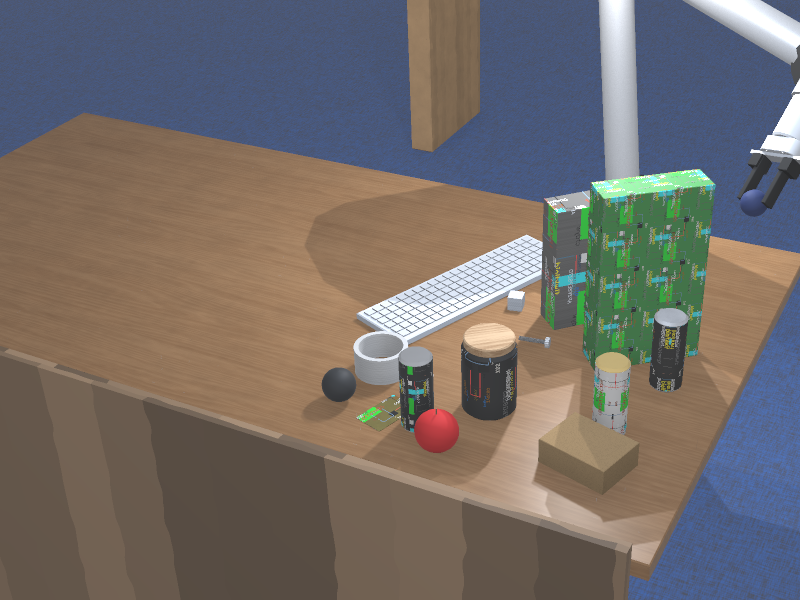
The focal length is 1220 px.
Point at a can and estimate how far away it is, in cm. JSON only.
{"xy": [415, 384], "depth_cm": 187.0}
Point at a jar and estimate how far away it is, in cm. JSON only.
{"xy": [489, 371], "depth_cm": 188.8}
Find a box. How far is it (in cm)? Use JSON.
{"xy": [588, 452], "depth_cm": 179.7}
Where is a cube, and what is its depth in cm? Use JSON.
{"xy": [516, 301], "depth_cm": 221.2}
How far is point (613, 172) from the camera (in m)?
2.327
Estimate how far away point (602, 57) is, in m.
2.267
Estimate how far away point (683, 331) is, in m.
1.933
